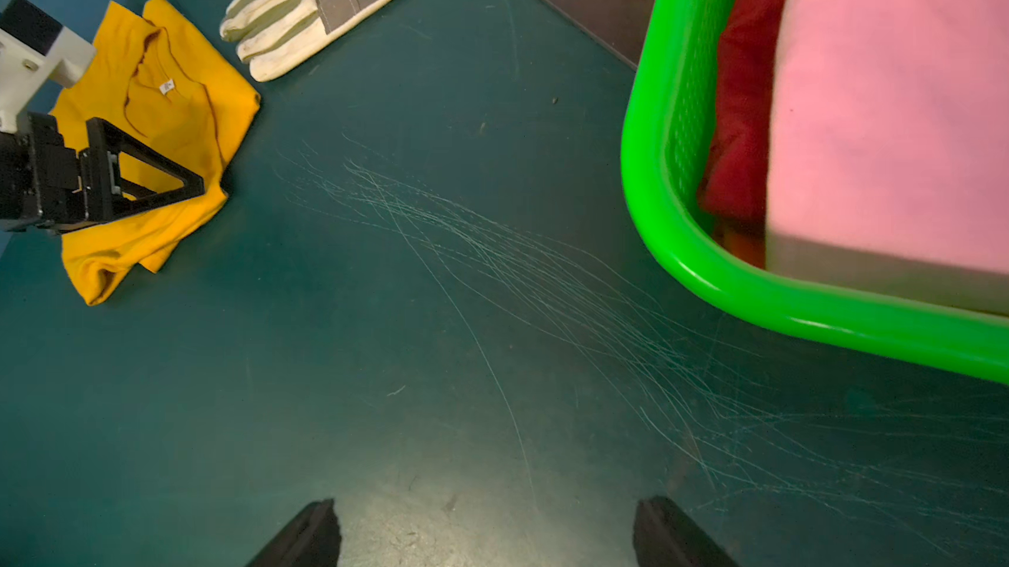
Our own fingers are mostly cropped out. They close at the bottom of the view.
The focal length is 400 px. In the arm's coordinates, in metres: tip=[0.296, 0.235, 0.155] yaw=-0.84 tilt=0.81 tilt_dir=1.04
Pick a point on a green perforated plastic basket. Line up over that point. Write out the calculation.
Green perforated plastic basket: at (689, 253)
Where the gripper would land: (556, 482)
Offset right in the image ~ 0.064 m
Offset up in the image ~ 0.081 m
Image right, in the arm's axes = (cos(yaw), sin(yaw)) = (cos(-0.84), sin(-0.84)) = (0.667, -0.745)
Image up, in the arm's axes = (-sin(yaw), cos(yaw)) = (0.745, 0.667)
Move = offset right * image right + offset up * image up = 0.064 * (0.667, -0.745) + 0.081 * (0.745, 0.667) = (0.103, 0.006) m
Target = tip + move = (0.296, 0.235) + (0.103, 0.006) = (0.399, 0.241) m
Length of the move = sqrt(0.103**2 + 0.006**2) = 0.103 m
Lined up to begin with (within 0.02 m)? 0.103 >= 0.02, so no
